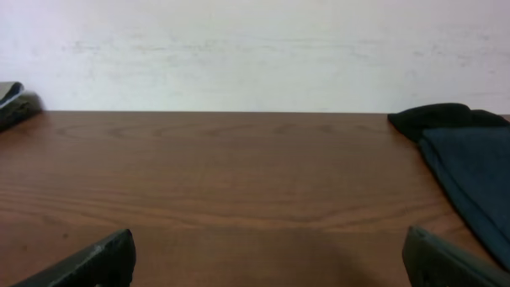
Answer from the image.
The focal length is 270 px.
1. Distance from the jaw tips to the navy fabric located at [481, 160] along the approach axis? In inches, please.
11.0 inches
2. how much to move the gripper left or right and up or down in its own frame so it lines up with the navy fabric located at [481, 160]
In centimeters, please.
Right by 30.9 centimeters / down by 10.4 centimeters
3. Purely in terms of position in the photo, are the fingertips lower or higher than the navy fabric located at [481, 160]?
Lower
